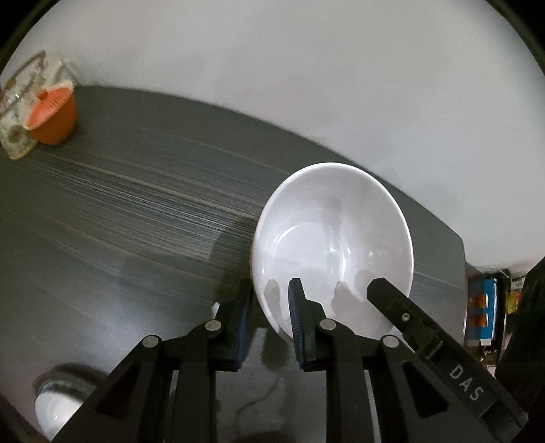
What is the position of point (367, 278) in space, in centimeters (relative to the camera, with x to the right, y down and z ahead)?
(8.6, 4.3, 17.4)

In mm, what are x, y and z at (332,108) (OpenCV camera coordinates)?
(77, -156, 229)

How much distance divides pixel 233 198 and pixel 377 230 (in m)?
0.147

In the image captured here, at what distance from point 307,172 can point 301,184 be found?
0.011 meters

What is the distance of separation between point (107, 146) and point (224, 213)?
0.175 meters

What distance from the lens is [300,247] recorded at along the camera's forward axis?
176 mm

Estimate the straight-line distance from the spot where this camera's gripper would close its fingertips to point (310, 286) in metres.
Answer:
0.055

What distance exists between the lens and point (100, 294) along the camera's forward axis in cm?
14.9

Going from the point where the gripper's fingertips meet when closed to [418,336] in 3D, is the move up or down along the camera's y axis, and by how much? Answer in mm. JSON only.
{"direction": "down", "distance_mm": 40}

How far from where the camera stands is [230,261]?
0.204 metres

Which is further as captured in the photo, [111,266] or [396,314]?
[111,266]

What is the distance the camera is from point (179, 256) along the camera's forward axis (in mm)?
188

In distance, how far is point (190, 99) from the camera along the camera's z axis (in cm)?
23.6

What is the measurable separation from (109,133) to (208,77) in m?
0.146

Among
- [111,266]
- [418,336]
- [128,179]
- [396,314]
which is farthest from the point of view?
[128,179]

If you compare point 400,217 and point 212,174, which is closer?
point 400,217

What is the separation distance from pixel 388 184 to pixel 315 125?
0.171 metres

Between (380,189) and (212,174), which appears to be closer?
(380,189)

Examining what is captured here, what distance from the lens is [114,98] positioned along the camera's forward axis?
0.196 metres

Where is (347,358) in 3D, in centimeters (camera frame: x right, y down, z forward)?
(2.6, 4.4, 6.1)

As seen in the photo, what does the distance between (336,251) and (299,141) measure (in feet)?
0.557

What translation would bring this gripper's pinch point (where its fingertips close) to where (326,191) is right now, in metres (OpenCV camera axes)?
(0.041, -0.065, 0.026)

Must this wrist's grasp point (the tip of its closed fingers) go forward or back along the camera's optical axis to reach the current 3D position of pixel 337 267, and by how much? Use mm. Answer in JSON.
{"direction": "forward", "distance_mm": 53}

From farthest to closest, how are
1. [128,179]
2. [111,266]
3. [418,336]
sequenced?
[128,179]
[111,266]
[418,336]

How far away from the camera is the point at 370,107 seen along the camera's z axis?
0.211m

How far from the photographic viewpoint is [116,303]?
0.154 m

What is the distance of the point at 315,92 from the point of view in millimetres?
213
